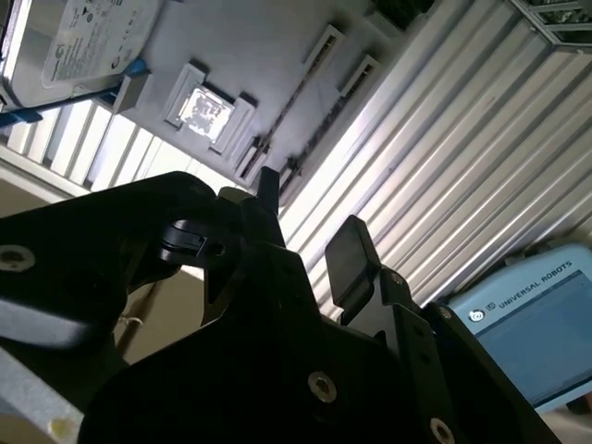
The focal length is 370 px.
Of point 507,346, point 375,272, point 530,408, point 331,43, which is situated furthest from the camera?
point 507,346

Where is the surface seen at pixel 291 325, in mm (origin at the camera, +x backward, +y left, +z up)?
(-73, 1, -21)

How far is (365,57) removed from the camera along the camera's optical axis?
0.275 meters

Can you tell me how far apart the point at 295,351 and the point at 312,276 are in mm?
341

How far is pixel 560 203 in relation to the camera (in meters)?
0.363

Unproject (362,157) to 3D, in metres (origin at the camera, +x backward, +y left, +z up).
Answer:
(-0.342, -0.062, 0.060)

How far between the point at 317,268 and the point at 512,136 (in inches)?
8.98

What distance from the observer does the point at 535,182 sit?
1.156 ft

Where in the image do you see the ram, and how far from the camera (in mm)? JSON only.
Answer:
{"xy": [289, 104], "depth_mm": 310}

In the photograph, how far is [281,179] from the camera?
1.056 ft

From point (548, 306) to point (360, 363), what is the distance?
0.400m

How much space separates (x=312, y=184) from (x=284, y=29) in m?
0.137

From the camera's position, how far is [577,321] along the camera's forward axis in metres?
0.392

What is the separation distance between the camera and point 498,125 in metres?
0.327

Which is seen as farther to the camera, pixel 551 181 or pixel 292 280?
pixel 551 181

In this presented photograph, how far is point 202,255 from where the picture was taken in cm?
10.1

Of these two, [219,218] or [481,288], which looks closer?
[219,218]

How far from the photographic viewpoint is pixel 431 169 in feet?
1.137
